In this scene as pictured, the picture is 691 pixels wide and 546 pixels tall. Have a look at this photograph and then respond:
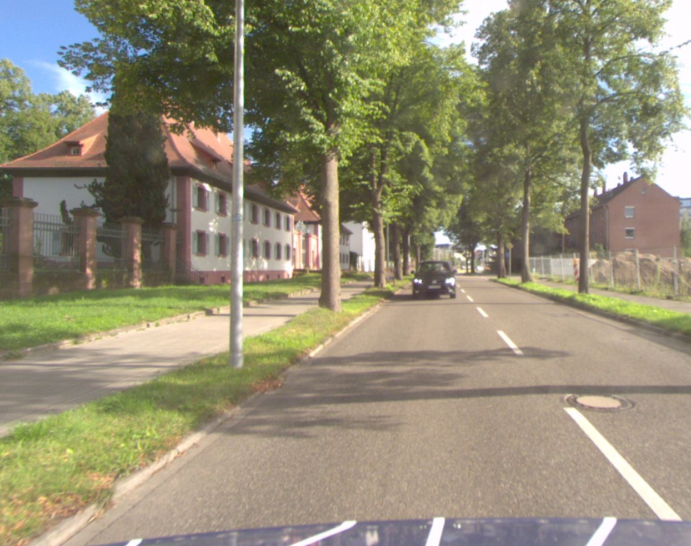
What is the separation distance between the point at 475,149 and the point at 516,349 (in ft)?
89.1

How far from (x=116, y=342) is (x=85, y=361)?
1.74 meters

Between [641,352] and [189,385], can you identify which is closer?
[189,385]

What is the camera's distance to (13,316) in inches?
557

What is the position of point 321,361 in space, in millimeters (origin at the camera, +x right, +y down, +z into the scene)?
(-321, 1552, 9099)

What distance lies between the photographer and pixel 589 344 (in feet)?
31.2

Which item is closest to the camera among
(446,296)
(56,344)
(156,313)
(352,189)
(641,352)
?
(641,352)

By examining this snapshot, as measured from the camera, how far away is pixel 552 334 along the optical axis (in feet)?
35.4

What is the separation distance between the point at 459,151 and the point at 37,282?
24655 millimetres

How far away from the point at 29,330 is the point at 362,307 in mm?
8935

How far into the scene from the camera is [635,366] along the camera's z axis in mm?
7321

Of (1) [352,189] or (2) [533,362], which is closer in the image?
(2) [533,362]

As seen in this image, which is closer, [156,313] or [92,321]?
[92,321]

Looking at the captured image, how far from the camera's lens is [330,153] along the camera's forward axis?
14065 millimetres

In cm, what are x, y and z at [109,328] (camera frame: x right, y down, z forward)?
(-455, 110, 1129)

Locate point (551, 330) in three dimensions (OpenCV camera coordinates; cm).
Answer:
(508, 140, 1165)

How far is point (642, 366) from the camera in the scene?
7.39 metres

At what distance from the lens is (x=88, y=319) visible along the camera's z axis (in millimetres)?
13040

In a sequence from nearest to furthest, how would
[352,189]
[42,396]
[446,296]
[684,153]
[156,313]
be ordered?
[42,396] < [156,313] < [684,153] < [446,296] < [352,189]

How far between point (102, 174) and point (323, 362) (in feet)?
82.1

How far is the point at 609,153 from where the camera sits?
1955 cm

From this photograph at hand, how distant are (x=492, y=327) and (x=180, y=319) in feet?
25.6

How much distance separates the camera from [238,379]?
7469 millimetres
